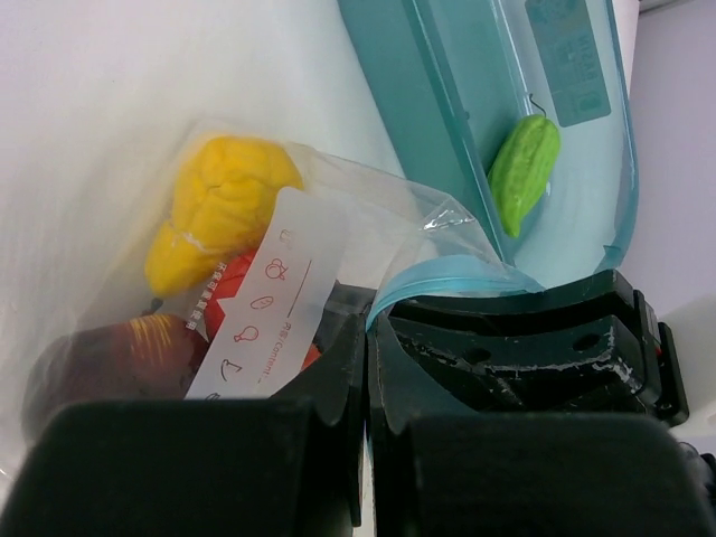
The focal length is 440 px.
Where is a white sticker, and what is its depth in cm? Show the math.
Location: (272, 318)
Endpoints: (238, 292), (318, 323)
Size in the image = √((318 - 238)² + (323 - 292)²) = 86 px
Physical size ≈ 3.4 cm
Depth = focal length · physical size / size in the image = 440 · 3.4 / 86 = 17.4 cm
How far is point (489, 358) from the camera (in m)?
0.136
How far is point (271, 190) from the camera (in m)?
0.205
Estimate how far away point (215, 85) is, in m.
0.238
